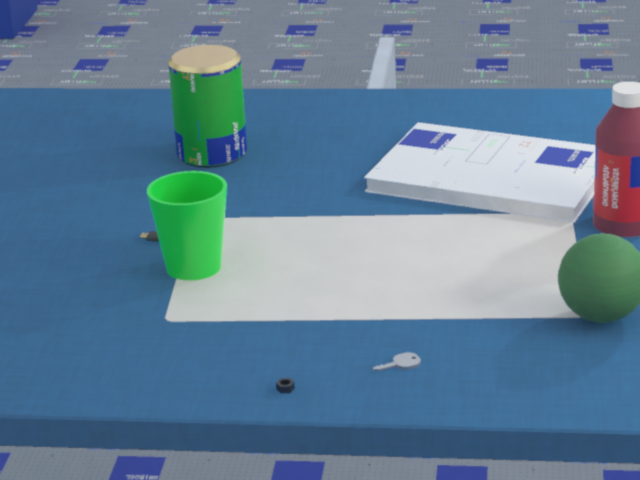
[INFO] the ball seen at <600, 278> vs the book seen at <488, 172> farther: the book
[INFO] point <351, 80> → the ball seen at <600, 278> length: 2.96 m
[INFO] viewer distance to the cup seen at <189, 222>: 1.47 m
[INFO] point <577, 77> camera distance: 4.23 m
[INFO] Euclidean the nut seen at <285, 385>–the book seen at <488, 172>: 0.42 m
